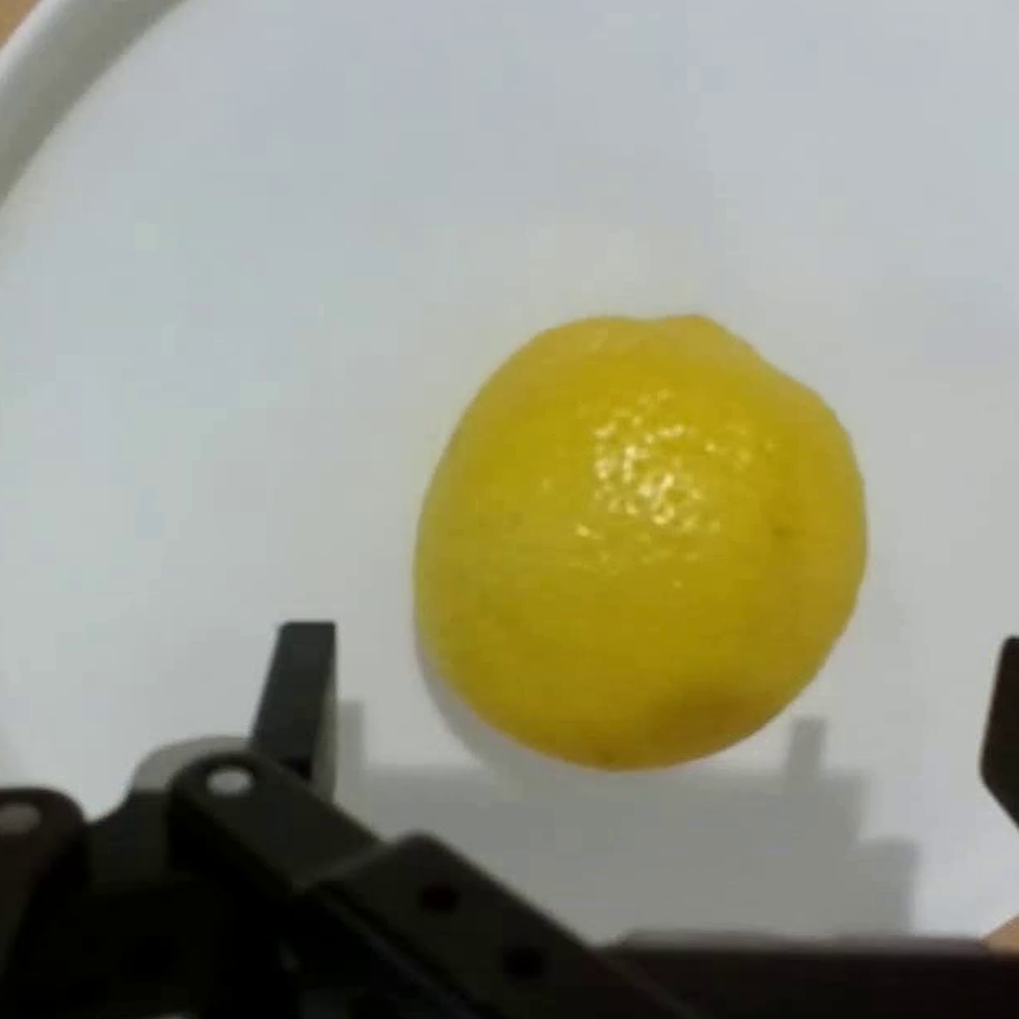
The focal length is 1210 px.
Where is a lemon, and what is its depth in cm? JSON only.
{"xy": [643, 511], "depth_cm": 16.8}
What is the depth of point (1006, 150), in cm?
19.3
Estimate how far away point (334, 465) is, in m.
0.213
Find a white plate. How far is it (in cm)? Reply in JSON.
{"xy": [329, 153], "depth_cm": 18.6}
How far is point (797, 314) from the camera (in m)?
0.206
